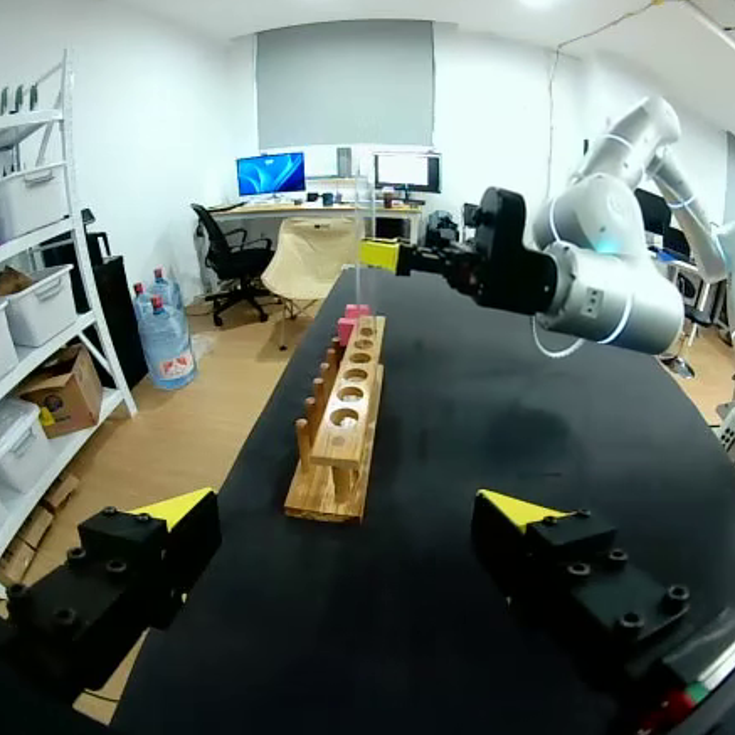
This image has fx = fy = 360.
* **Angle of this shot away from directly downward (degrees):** 58 deg
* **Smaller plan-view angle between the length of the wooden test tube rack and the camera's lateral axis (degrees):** 83 deg
